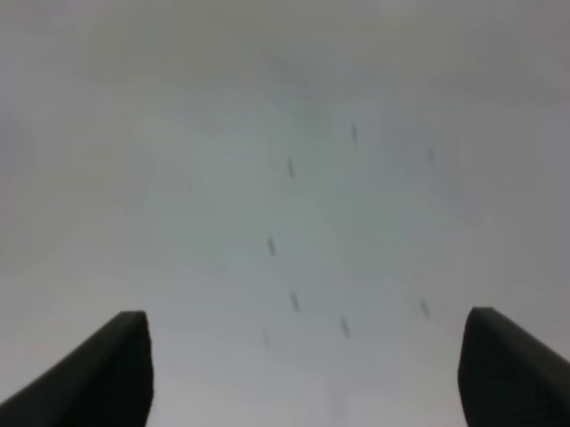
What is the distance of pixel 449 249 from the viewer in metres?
0.22

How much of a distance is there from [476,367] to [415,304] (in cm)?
10.2

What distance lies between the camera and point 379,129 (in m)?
0.23

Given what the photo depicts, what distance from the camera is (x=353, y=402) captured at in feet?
0.68

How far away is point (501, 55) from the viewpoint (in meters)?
0.23

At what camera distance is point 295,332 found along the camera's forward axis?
21.7 cm

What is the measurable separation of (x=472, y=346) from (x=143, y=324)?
7.1 cm

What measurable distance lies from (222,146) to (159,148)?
1.09 inches

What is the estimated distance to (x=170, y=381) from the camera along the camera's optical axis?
0.22m

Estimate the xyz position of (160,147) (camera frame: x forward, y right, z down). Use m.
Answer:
(0.240, -0.054, -0.029)

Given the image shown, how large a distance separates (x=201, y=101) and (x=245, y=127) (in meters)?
0.02

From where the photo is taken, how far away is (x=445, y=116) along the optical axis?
0.23 metres

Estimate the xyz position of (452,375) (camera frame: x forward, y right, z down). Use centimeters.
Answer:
(20.8, 6.3, 6.1)

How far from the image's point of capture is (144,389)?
0.12 meters

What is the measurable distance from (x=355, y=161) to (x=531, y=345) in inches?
5.48

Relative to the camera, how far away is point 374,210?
22.6cm

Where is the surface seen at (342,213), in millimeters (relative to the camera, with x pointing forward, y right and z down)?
(227, 24, 0)

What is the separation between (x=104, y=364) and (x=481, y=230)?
0.17 m
